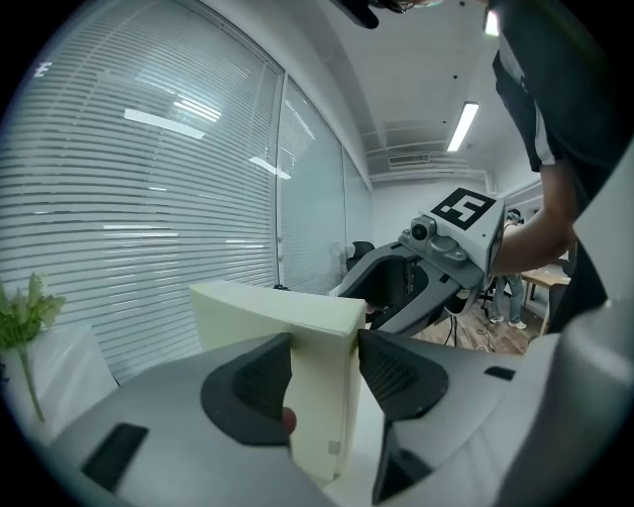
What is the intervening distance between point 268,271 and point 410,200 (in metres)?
3.41

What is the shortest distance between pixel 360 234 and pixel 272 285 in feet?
5.79

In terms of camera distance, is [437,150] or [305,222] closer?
[305,222]

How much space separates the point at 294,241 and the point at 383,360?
80.3 centimetres

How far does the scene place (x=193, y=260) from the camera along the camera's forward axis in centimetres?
40.2

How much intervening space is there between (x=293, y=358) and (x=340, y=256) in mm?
1383

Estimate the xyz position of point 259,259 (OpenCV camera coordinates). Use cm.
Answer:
(-25.0, 2.4, 64.6)

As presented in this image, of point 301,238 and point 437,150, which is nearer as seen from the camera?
point 301,238

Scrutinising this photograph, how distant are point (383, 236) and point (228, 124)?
3.25 metres

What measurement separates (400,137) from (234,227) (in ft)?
10.58

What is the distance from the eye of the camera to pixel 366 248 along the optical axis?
1.54 metres

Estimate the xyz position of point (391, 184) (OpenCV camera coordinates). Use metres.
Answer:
(1.665, -1.568, 3.056)

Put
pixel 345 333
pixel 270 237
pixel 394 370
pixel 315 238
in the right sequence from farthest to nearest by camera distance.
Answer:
pixel 315 238 > pixel 270 237 > pixel 345 333 > pixel 394 370

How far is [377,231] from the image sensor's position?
3.21 m

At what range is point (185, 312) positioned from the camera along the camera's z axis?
36.2 centimetres

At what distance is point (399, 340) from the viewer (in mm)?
65

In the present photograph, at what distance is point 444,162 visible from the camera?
2.29 meters

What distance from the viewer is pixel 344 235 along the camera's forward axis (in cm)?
156.7

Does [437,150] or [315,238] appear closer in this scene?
[315,238]

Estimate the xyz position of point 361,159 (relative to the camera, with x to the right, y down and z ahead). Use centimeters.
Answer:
(76.4, -163.0, 231.9)

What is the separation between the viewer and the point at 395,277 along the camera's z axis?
0.17 meters

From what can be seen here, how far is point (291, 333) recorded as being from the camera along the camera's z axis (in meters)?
0.09

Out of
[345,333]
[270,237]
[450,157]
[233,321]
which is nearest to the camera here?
[345,333]
